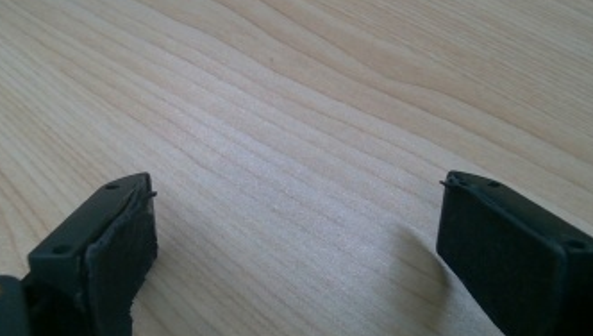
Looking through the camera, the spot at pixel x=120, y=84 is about 0.130 m away.
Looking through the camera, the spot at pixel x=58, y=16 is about 0.142 m away.
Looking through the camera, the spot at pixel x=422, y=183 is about 0.124 m away.
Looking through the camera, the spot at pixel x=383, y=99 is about 0.139 m away.
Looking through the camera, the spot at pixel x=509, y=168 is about 0.130 m away.
